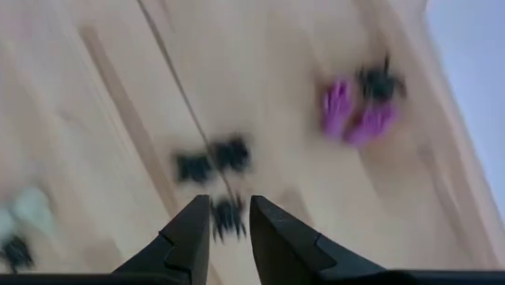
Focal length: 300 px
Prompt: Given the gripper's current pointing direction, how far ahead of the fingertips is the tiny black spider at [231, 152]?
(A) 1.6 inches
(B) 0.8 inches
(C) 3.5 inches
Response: (C)

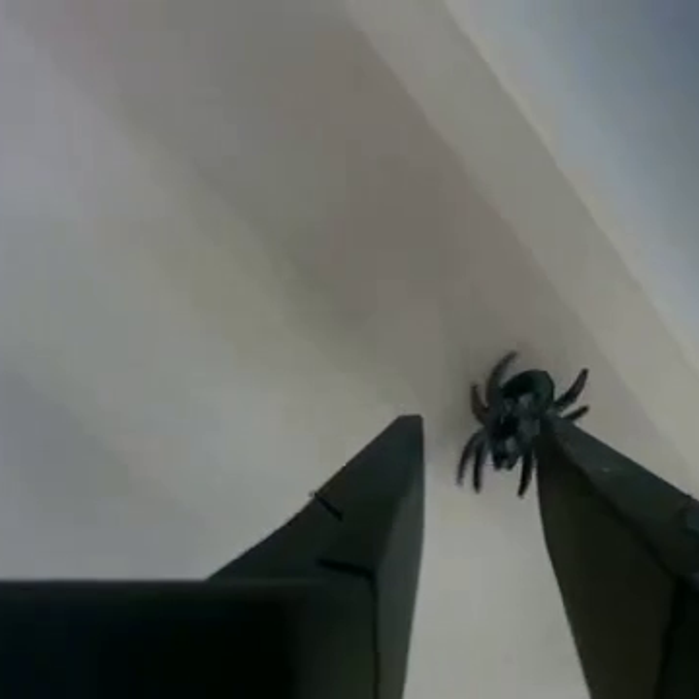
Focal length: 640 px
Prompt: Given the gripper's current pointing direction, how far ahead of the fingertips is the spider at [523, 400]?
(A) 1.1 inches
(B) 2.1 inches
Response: (A)

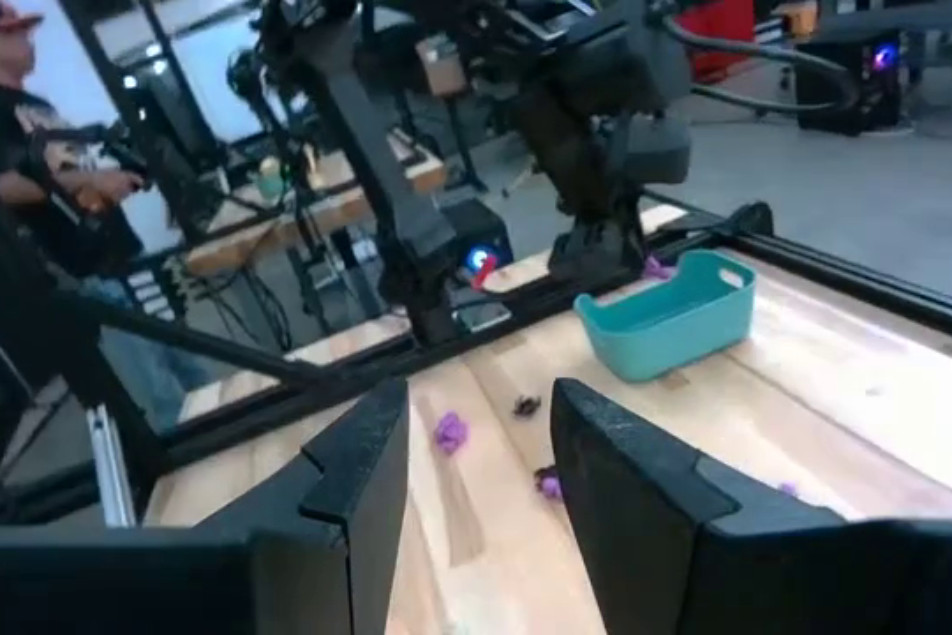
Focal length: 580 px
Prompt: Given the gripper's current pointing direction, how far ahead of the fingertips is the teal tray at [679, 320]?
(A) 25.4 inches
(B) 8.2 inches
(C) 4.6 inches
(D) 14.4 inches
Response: (D)

